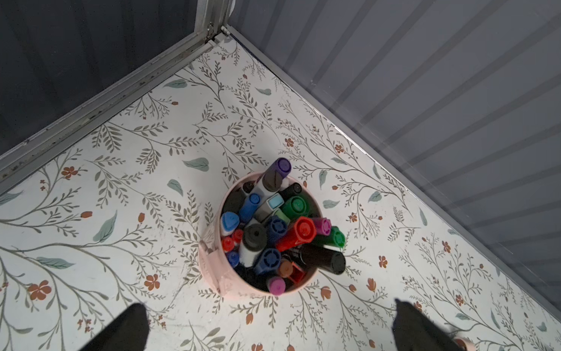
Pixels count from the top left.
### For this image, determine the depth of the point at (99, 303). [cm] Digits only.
23.0

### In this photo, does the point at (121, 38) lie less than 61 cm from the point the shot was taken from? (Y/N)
Y

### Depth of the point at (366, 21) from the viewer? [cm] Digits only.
36.5

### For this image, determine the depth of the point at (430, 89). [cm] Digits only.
38.4

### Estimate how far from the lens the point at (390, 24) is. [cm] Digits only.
35.4

